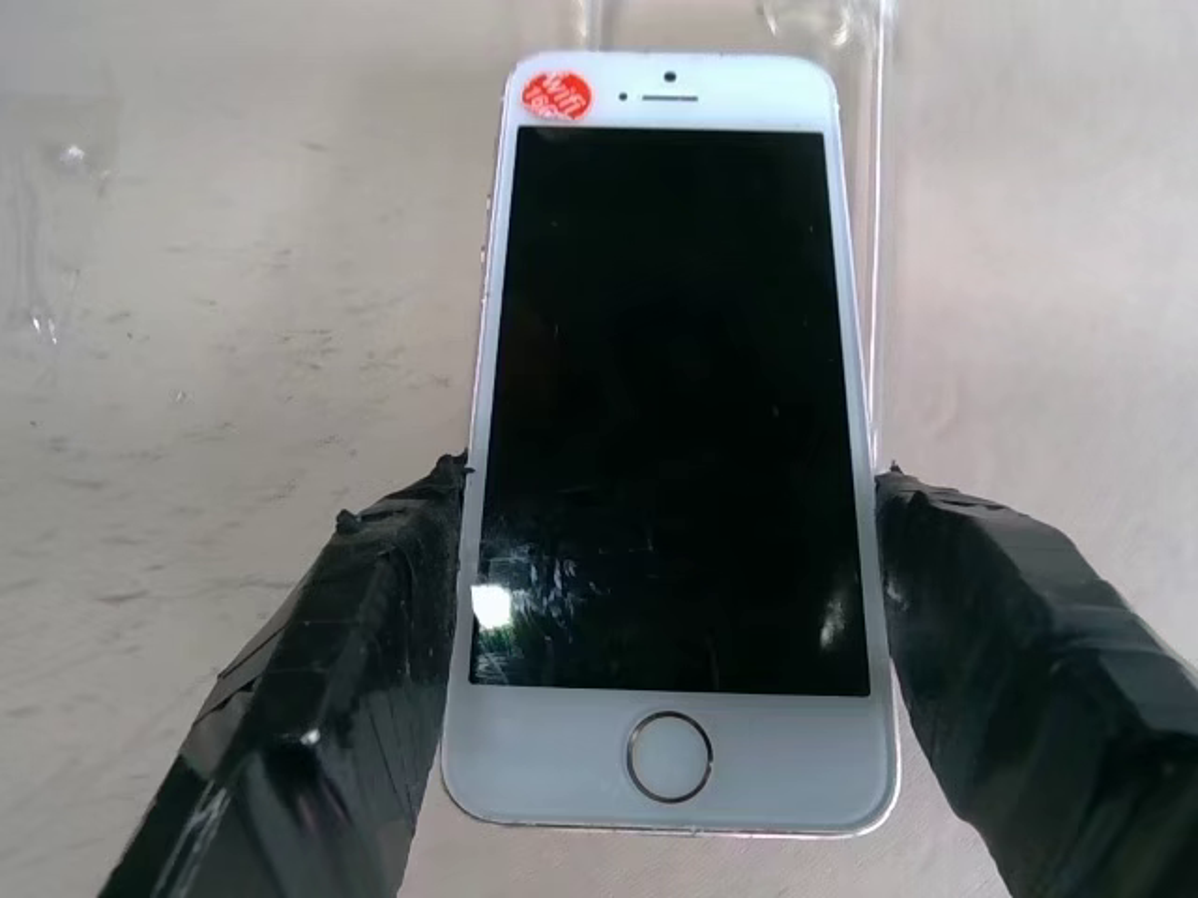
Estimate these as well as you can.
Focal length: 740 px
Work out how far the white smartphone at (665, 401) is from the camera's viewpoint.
Around 10.2 cm.
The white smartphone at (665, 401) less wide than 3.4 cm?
no
